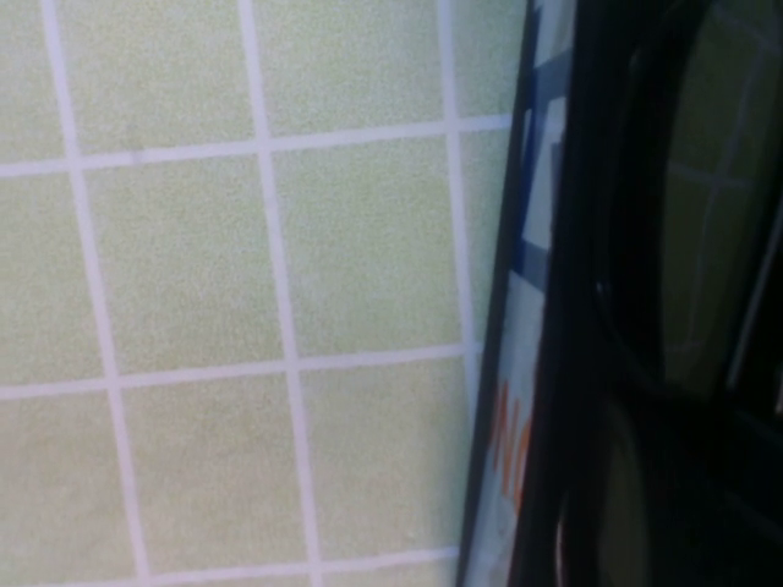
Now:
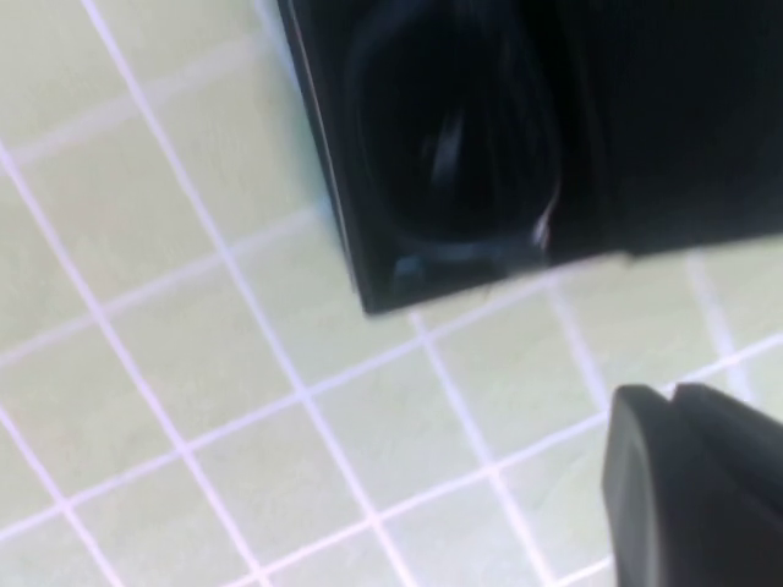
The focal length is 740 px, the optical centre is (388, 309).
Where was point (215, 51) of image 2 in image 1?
[394, 352]
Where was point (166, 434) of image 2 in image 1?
out of view
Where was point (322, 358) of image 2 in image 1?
out of view
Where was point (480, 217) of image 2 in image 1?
out of view
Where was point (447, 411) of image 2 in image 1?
out of view
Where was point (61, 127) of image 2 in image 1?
[191, 372]
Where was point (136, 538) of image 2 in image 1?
out of view
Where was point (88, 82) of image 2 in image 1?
[241, 336]
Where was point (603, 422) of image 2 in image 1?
out of view
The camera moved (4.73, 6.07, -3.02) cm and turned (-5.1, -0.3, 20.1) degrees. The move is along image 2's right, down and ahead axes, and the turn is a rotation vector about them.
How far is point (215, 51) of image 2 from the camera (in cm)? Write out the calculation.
Match in image 1: (394, 352)
Lens distortion: small
With the camera's turn undone = (394, 352) rotated by (5.1, 0.3, -20.1) degrees = (401, 282)
Parallax in y = 282 - 51 = 231 px
Pixels from centre = 282 - 309 = -27 px
Depth = (focal length * move down - pixels from centre * move ahead) / parallax = (740 * 6.07 - (-27) * (-3.02)) / 231 = (4491.8 - 81.54) / 231 = 4410.26 / 231 = 19.1 cm
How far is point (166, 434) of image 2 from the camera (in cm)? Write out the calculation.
Match in image 1: out of view, so can't triangulate
Estimated depth ~ 21.6 cm
